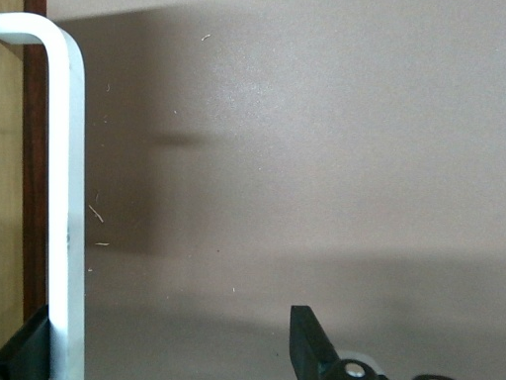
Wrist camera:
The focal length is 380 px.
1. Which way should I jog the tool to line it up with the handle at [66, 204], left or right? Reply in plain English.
Measured against the claw, the handle at [66, 204] lies left.
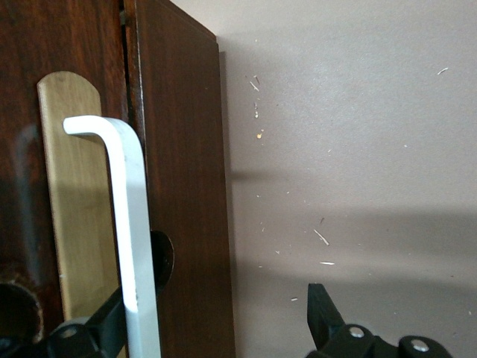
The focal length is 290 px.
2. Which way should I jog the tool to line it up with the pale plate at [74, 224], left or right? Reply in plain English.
Measured against the claw, the pale plate at [74, 224] lies left.
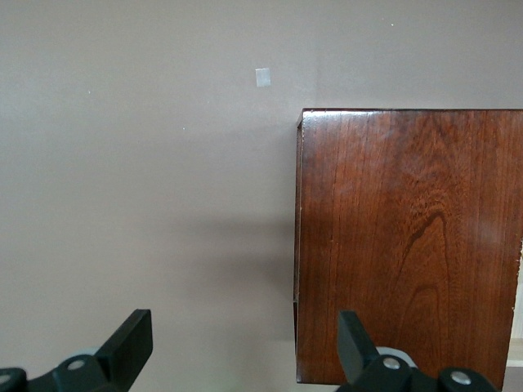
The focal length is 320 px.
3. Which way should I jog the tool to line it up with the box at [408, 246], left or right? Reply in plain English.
Measured against the claw, the box at [408, 246] lies right.
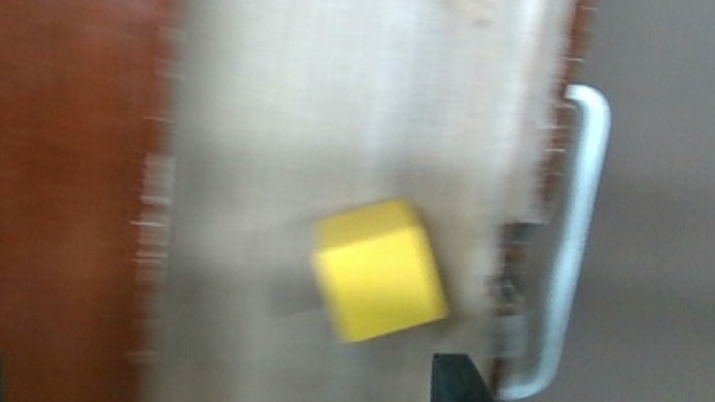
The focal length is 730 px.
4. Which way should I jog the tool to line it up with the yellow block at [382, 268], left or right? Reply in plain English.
Measured against the claw, the yellow block at [382, 268] lies right.
